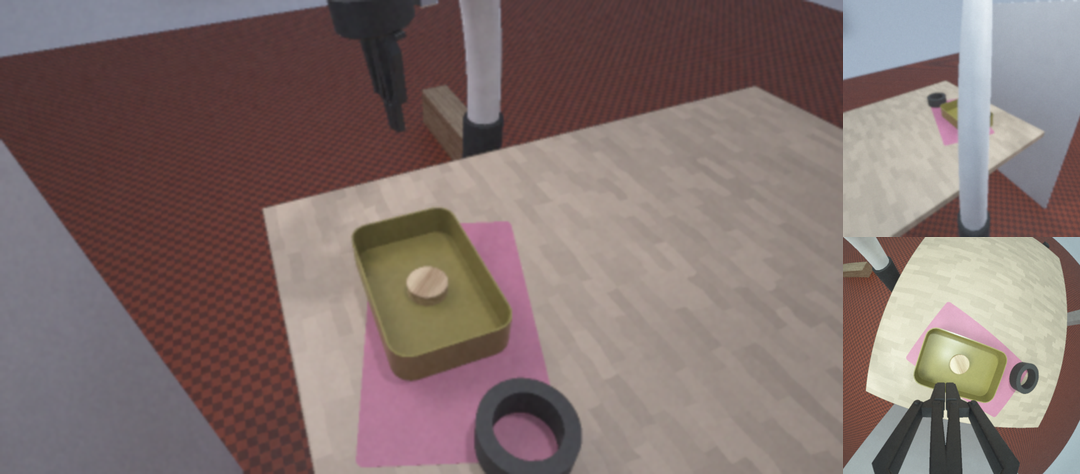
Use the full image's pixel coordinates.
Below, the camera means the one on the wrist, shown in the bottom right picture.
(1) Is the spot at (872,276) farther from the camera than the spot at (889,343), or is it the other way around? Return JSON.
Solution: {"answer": "spot at (872,276)"}
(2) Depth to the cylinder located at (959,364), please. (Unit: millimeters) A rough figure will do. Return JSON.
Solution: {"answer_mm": 363}
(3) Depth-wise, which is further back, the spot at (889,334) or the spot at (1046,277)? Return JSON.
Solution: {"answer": "spot at (1046,277)"}
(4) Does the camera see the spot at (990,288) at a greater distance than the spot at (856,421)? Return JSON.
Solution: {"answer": false}
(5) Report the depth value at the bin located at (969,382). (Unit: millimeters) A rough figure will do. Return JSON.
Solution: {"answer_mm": 393}
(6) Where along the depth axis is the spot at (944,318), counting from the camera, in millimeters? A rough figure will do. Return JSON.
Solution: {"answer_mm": 372}
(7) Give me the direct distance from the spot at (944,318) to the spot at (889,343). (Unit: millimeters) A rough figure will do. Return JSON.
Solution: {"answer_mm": 202}
